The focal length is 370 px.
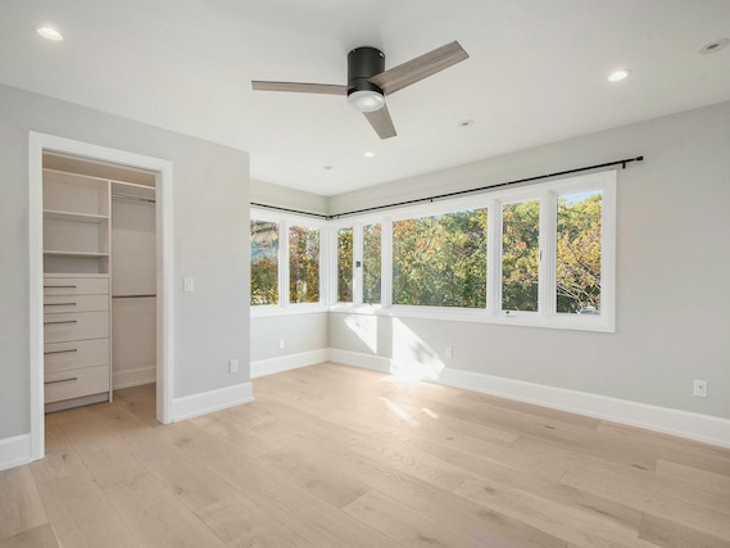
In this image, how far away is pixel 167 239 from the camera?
320cm

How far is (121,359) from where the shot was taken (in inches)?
167

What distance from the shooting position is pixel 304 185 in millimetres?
5045

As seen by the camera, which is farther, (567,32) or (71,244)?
(71,244)

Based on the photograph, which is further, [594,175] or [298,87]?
[594,175]

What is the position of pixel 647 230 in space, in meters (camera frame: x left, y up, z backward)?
(-2.32, 0.36, -2.99)

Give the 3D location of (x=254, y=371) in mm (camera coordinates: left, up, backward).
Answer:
(1366, -1211, -4623)

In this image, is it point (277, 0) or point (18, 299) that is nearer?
point (277, 0)

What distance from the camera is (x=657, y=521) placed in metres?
1.86

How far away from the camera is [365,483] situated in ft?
7.33

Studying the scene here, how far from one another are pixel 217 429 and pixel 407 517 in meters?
1.84

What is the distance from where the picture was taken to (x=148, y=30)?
6.33 ft

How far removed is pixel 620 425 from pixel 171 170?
439 cm

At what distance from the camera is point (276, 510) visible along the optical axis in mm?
1992

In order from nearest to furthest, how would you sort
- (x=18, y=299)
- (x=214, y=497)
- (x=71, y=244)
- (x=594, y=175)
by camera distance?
1. (x=214, y=497)
2. (x=18, y=299)
3. (x=594, y=175)
4. (x=71, y=244)

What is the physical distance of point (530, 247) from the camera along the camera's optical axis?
3726 mm

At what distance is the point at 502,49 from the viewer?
2049 millimetres

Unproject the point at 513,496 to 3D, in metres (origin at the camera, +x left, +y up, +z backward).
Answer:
(-0.85, -1.27, -2.09)

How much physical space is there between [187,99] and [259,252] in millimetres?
2369

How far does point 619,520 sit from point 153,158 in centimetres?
400

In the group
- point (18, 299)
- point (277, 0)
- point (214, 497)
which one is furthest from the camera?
point (18, 299)

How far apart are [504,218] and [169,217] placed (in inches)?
129

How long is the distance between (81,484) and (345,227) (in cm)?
411
